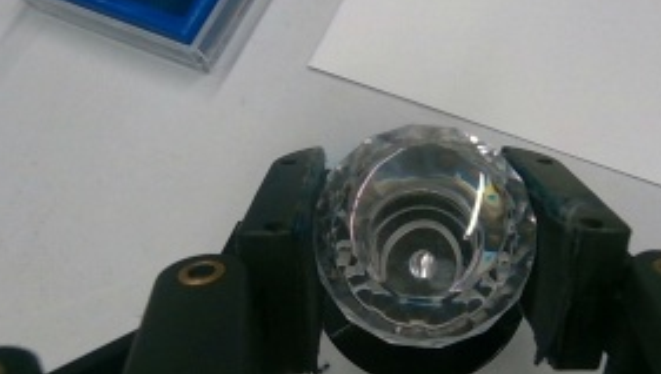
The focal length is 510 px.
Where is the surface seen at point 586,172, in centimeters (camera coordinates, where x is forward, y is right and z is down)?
(14.9, 7.9, -0.4)

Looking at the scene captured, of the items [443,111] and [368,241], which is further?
[443,111]

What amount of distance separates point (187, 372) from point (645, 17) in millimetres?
177

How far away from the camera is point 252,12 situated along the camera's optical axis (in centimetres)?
19.6

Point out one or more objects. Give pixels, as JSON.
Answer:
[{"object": "faceted clear stamp", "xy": [424, 234]}]

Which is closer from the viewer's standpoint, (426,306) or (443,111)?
(426,306)

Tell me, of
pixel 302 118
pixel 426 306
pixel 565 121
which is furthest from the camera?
pixel 302 118

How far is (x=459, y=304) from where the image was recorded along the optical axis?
9.0cm

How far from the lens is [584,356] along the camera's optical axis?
0.083 m

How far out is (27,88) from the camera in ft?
0.678

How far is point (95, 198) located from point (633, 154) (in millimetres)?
177

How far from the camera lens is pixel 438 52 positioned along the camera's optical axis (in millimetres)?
174

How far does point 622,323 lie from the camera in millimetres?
74

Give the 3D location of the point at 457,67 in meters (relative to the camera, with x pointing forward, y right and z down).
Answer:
(0.171, 0.043, -0.040)

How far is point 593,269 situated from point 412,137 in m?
0.042

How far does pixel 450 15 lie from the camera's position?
0.178 metres

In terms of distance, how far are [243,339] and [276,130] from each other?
0.119m

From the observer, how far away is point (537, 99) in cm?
16.0
